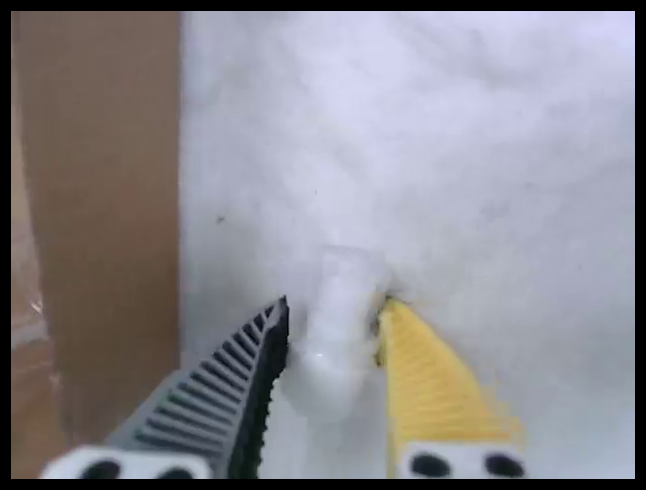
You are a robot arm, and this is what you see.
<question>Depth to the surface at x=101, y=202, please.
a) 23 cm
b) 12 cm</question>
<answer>b</answer>
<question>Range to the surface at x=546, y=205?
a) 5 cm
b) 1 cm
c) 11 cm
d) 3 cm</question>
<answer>c</answer>
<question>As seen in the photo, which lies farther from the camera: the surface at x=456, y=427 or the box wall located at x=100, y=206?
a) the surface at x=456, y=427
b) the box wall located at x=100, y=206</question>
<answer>b</answer>
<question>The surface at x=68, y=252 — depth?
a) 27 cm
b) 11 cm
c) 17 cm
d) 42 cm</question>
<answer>b</answer>
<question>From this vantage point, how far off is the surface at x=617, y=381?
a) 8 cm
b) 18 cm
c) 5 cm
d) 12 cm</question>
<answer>d</answer>
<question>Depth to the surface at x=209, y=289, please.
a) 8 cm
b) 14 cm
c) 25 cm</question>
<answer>b</answer>
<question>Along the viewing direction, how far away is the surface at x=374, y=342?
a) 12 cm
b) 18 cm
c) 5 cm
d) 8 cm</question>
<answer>a</answer>
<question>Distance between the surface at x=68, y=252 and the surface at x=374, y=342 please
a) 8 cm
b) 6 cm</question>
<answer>a</answer>
